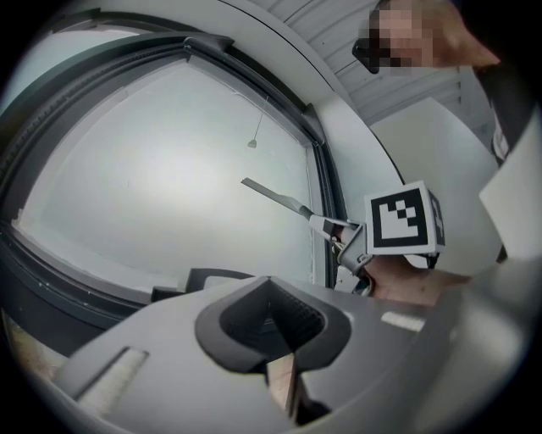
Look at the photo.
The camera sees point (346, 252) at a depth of 12.7 centimetres.
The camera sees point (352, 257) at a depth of 12.0 centimetres.
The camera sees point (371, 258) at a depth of 10.4 centimetres.
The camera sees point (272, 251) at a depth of 31.7 centimetres.
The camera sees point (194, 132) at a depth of 25.2 centimetres.
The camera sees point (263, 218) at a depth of 32.9 centimetres.
